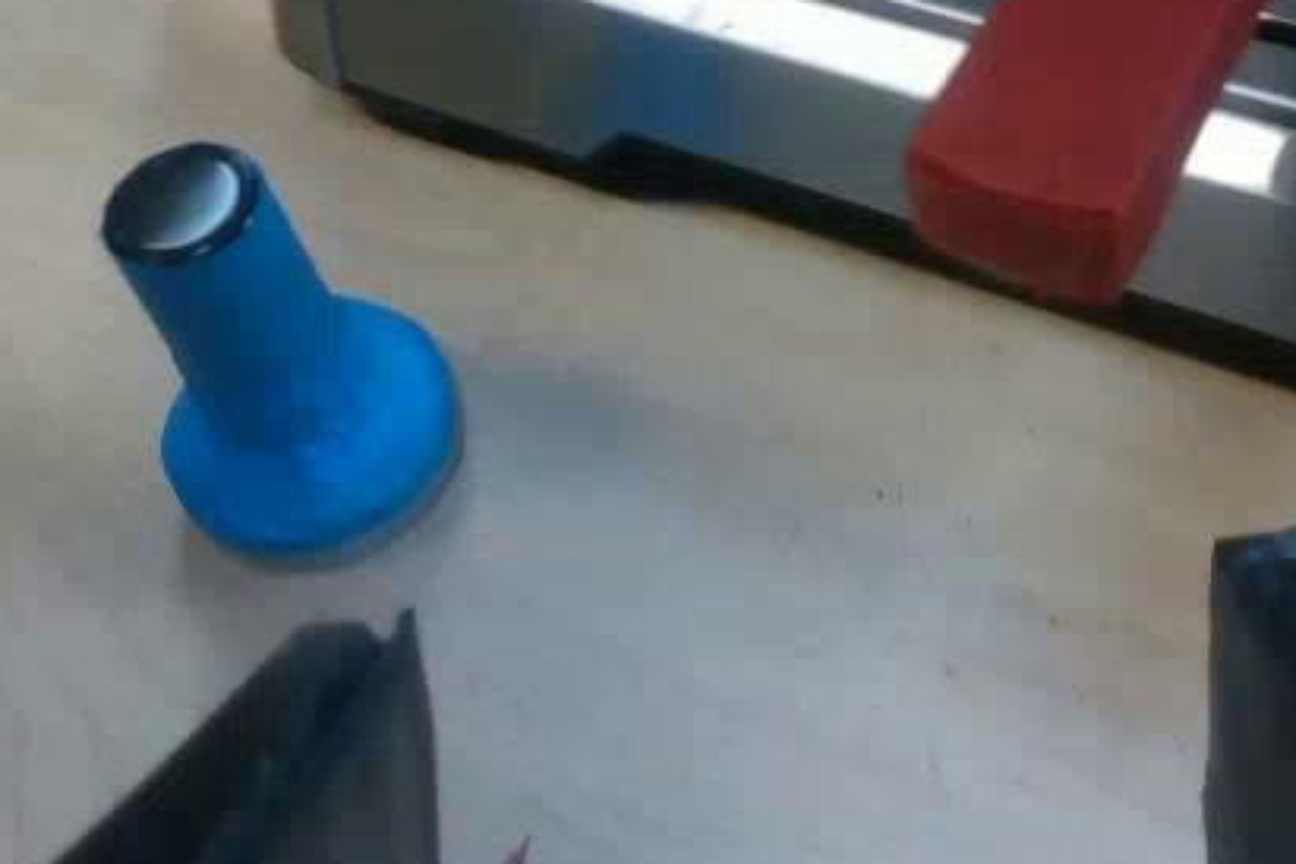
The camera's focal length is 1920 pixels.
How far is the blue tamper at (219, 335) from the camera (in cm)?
32.5
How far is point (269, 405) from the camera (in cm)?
31.2
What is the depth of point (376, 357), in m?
0.330
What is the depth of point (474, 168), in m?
0.383
